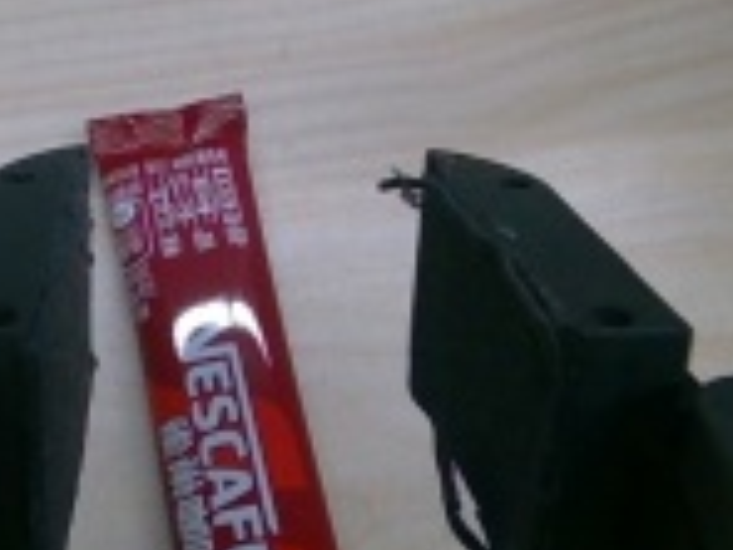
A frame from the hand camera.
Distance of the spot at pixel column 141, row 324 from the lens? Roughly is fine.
16 cm.

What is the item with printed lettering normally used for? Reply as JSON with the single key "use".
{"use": "making a cup of instant coffee"}

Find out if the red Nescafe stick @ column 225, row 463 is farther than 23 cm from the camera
No.

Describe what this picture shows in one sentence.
A red Nescafe stick packet lies on a pale, wood-grained surface between two black gripper jaws.

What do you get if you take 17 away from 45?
28

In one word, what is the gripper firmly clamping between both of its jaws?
Nothing

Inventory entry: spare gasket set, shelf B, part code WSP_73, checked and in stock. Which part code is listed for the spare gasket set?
WSP_73

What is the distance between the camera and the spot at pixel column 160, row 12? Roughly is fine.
20 cm.

